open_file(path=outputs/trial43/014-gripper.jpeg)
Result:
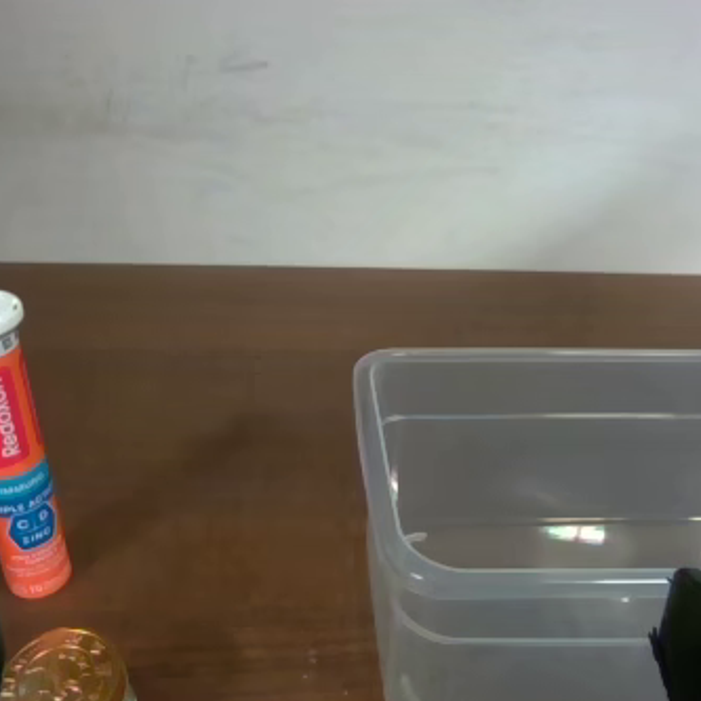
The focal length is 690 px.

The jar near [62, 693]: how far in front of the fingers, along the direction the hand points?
~0.072 m
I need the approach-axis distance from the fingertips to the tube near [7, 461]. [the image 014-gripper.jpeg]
~0.149 m
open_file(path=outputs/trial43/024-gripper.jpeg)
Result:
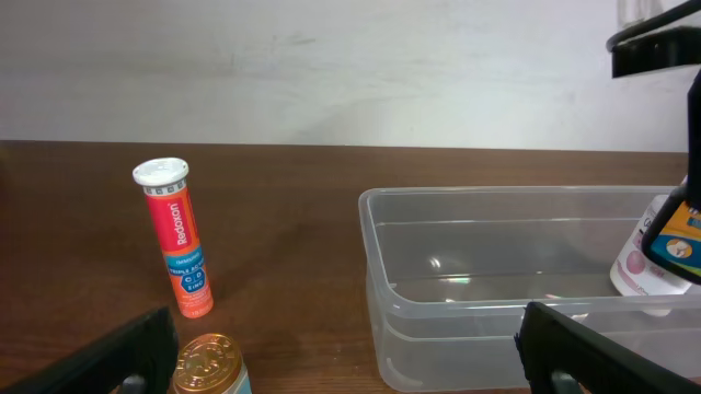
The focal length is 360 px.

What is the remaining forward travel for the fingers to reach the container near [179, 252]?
~0.149 m
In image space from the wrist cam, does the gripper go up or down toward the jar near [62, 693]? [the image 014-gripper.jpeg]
down
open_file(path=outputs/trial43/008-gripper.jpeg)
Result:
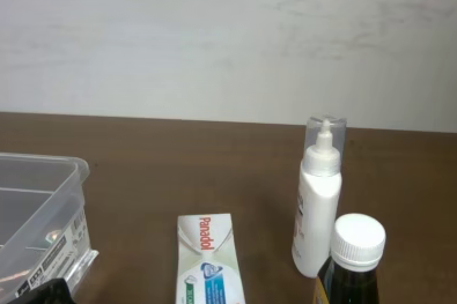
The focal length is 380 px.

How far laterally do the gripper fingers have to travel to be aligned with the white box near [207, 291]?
0.034 m to the left
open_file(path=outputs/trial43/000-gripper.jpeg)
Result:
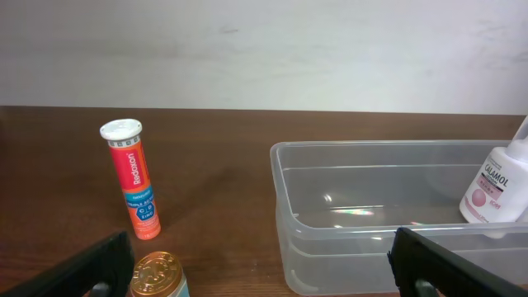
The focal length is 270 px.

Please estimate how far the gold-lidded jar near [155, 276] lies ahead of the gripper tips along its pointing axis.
~0.072 m
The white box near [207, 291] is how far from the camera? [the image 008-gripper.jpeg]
~0.281 m
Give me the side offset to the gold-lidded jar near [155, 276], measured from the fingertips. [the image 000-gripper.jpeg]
0.085 m to the left
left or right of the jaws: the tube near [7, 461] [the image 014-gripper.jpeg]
left
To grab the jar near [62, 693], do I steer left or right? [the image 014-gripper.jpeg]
left
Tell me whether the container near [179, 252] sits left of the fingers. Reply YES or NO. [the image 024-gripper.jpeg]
YES
